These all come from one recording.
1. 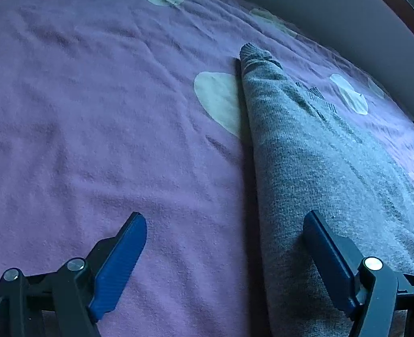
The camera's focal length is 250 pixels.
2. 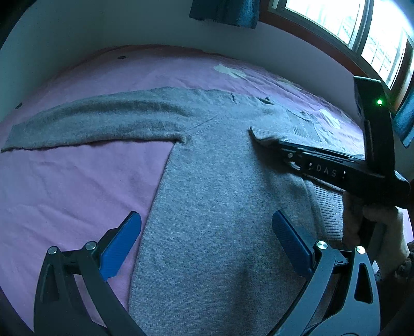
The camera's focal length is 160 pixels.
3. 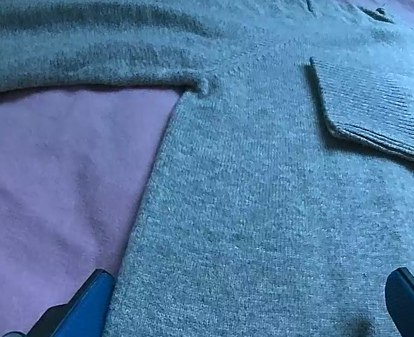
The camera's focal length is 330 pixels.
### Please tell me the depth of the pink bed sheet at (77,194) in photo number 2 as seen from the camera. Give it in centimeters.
11.9

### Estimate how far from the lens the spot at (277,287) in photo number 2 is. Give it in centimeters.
9.7

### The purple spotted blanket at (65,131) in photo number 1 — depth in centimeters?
12.5

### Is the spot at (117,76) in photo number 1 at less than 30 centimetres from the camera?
Yes.

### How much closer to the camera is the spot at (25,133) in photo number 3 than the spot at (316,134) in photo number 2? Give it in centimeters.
15.8

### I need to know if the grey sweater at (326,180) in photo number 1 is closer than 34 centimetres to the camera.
Yes.

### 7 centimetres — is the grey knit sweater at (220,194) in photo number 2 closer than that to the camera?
No.

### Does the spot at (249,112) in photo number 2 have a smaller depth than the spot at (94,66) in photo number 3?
No.

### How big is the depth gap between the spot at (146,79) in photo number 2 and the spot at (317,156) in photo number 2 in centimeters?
18.5

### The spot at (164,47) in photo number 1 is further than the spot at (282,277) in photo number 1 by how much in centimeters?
11.0

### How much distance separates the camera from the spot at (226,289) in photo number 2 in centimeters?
9.3

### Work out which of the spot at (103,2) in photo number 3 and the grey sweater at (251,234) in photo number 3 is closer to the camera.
grey sweater at (251,234) in photo number 3

